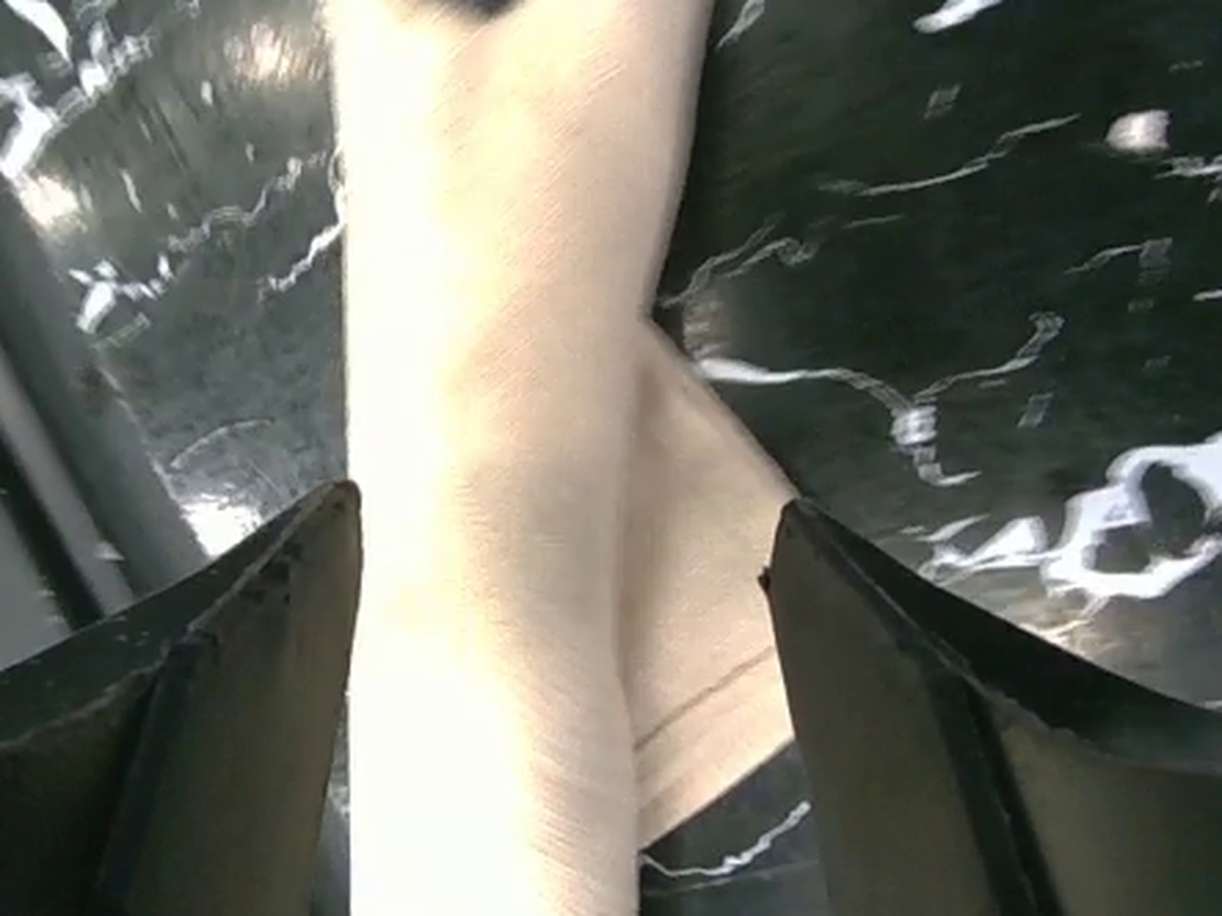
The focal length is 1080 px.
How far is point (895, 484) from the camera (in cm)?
18.9
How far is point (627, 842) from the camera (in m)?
0.21
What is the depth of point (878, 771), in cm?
9.7
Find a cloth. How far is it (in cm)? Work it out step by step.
Pixel: (569, 682)
Opposite edges: (349, 424), (727, 414)
Apparent span = √((727 − 349)² + (424 − 414)²) = 378 px
Real span ≈ 6.7 cm
Depth = focal length × real span ÷ apparent span = 1080 × 6.7 ÷ 378 = 19.1 cm
